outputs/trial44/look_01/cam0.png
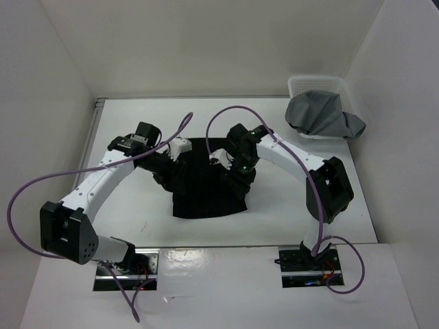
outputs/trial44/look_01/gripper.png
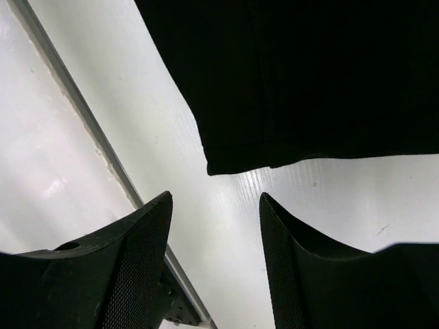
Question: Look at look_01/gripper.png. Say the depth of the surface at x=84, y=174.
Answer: That's 12.4 inches.

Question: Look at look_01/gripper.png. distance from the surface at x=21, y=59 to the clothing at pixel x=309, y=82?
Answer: Around 10.2 inches.

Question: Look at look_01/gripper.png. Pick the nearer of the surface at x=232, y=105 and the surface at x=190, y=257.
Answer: The surface at x=232, y=105, it seems.

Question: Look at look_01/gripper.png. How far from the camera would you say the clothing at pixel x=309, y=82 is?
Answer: Maybe 7.0 inches.

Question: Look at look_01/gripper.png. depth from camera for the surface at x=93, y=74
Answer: I'd say 9.3 inches.

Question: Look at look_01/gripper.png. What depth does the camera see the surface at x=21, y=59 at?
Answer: Approximately 9.7 inches.

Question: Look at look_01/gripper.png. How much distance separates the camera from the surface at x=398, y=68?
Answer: Roughly 6.2 inches.

